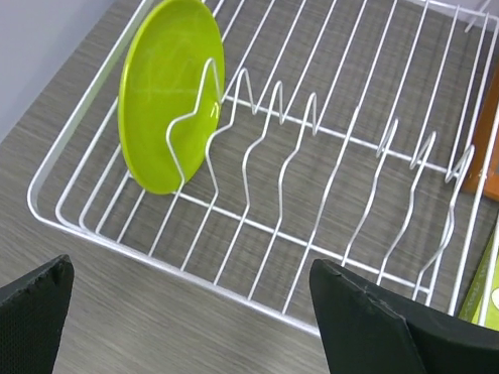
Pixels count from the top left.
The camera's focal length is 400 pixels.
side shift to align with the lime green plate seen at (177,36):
Left: 1.5 cm
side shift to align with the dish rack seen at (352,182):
Right: 14.1 cm
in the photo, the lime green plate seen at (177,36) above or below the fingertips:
Above
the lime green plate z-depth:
29.3 cm
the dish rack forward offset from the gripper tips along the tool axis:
17.7 cm
